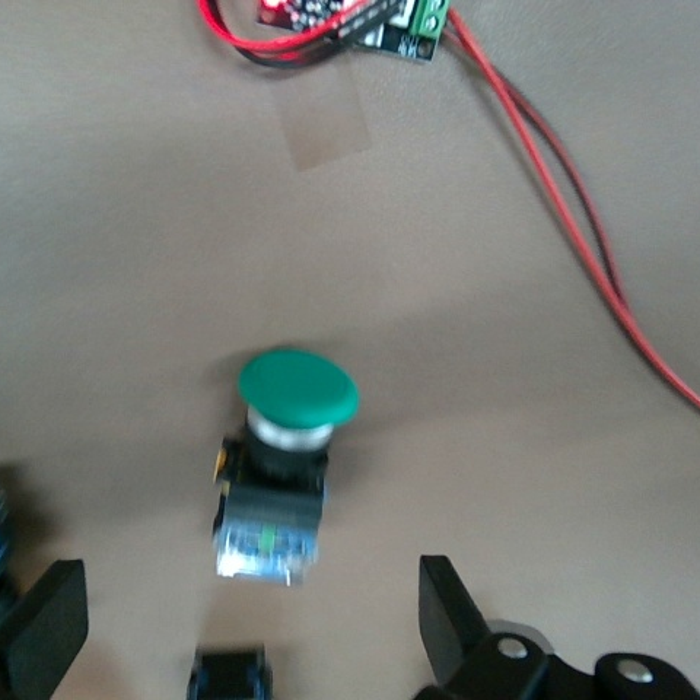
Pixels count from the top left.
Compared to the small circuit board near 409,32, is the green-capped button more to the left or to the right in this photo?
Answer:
Left.
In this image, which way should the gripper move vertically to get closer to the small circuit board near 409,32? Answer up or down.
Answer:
Up.
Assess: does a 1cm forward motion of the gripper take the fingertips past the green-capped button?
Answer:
No.
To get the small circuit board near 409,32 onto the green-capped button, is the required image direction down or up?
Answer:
Down.
